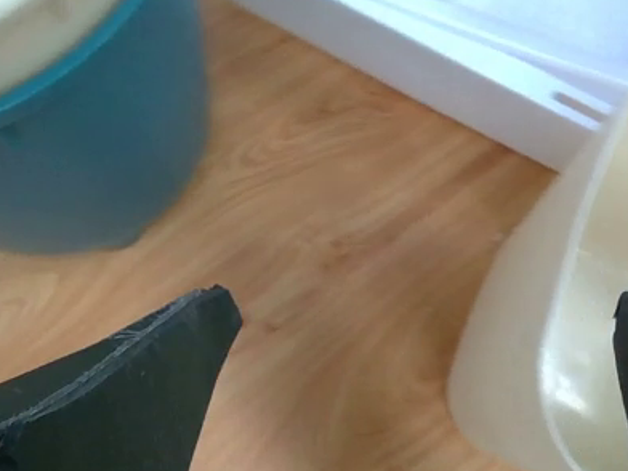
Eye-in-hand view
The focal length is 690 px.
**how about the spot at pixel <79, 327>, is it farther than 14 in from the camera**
yes

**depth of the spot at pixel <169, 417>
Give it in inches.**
approximately 4.9 in

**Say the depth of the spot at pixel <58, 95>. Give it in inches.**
approximately 10.6 in

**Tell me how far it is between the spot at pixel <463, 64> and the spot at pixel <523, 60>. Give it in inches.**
approximately 1.4 in

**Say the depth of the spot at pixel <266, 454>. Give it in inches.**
approximately 19.2 in

